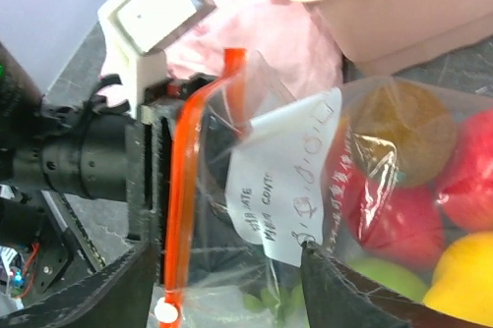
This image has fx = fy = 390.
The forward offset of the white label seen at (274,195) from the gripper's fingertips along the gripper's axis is 0.039 metres.
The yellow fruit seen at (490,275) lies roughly 0.141 metres from the fingertips.
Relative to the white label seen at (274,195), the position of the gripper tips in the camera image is lower.
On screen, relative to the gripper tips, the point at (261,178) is higher.
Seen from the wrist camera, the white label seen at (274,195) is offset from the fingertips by 0.023 metres to the right.
